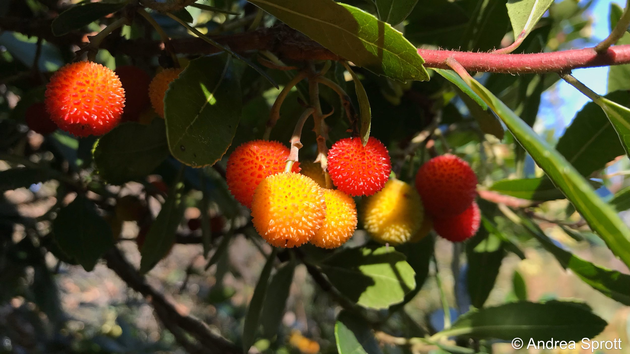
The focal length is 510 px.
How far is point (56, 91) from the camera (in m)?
0.122
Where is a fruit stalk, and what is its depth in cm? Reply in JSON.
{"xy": [296, 138], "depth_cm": 13.1}
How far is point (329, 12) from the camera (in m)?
0.110
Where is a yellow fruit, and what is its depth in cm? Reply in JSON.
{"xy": [288, 209], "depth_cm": 11.6}
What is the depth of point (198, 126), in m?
0.118
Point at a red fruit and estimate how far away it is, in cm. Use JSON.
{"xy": [85, 99], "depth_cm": 12.1}
